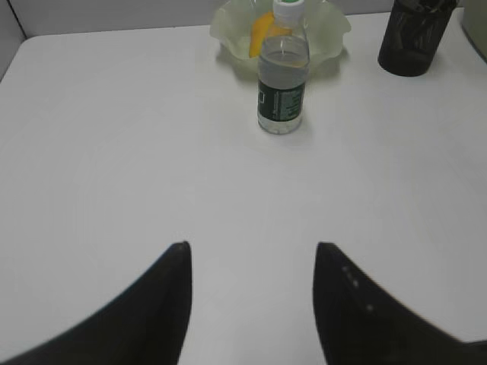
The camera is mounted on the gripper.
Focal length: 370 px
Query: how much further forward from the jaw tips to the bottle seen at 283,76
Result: 0.33 meters
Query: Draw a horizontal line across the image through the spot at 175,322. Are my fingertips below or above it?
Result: above
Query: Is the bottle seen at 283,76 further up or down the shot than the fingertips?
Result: up
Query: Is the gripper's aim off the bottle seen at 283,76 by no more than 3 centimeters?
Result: no
